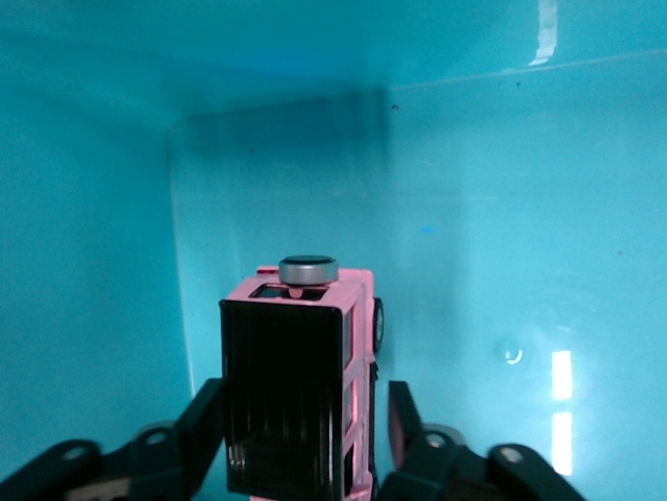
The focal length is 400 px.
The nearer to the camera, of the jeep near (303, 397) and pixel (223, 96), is the jeep near (303, 397).
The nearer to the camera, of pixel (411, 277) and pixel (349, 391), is pixel (349, 391).
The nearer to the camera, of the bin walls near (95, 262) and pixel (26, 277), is pixel (26, 277).
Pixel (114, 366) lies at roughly 0.16 m from the camera.
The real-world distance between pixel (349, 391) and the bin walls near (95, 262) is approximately 0.11 m.
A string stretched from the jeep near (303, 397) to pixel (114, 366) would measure 0.08 m.
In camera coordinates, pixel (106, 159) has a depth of 0.16 m.
